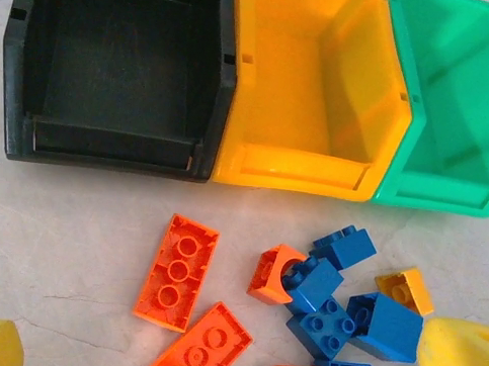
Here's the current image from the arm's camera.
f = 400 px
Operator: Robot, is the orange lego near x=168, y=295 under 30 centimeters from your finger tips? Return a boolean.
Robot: True
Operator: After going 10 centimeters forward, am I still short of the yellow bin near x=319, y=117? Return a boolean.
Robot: True
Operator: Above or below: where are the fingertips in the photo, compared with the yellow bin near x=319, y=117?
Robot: Below
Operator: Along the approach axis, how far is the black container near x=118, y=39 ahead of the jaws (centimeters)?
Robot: 25.1 centimeters
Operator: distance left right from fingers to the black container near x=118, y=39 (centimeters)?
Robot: 7.3 centimeters left
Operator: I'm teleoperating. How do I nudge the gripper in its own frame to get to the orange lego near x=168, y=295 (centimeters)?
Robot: 2.9 centimeters left, 8.9 centimeters down and 11.8 centimeters forward
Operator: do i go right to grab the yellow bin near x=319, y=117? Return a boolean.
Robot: True
